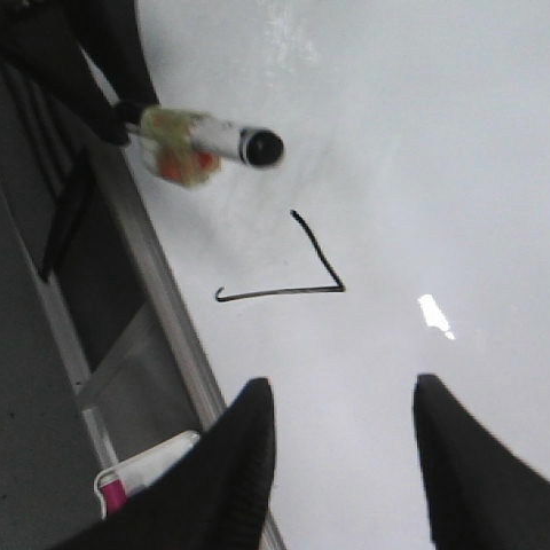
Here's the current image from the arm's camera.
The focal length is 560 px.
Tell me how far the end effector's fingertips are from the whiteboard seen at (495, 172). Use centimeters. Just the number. 21.7
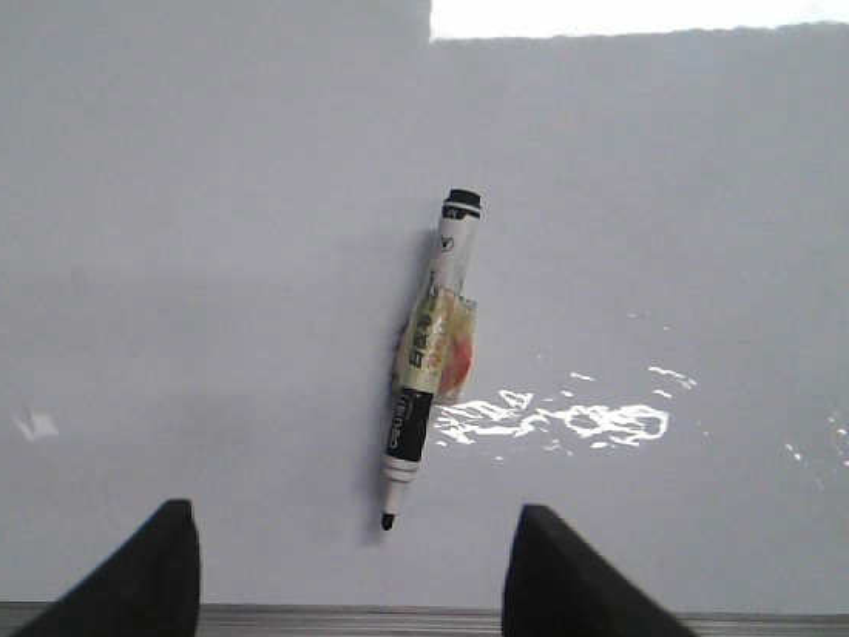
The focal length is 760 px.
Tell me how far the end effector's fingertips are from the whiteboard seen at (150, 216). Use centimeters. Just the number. 23.8
